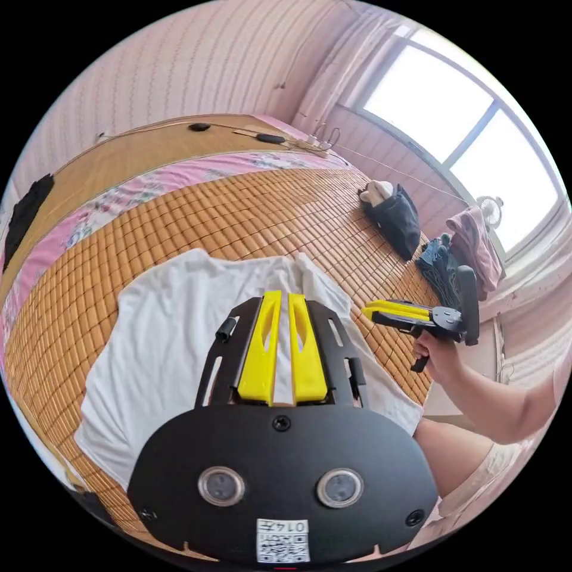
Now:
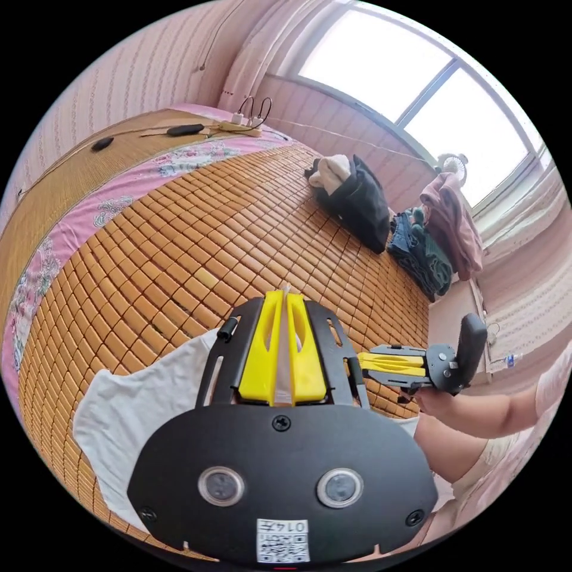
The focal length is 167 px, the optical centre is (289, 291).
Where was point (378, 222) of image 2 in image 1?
[407, 234]
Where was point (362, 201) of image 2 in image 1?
[397, 215]
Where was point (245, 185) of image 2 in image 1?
[313, 187]
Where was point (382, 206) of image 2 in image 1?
[414, 225]
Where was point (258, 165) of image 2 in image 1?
[324, 178]
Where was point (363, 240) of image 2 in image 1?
[395, 247]
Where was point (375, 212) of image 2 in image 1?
[406, 225]
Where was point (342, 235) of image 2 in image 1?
[378, 239]
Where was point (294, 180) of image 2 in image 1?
[348, 195]
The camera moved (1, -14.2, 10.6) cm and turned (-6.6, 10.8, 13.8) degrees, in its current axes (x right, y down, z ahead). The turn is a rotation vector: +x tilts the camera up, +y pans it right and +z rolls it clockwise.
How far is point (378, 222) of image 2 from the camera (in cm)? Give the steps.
In image 1: (407, 234)
Lens distortion: too large to triangulate
Estimated depth ≈ 38.2 cm
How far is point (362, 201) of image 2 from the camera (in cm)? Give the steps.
In image 1: (397, 215)
Lens distortion: too large to triangulate
Estimated depth ≈ 35.5 cm
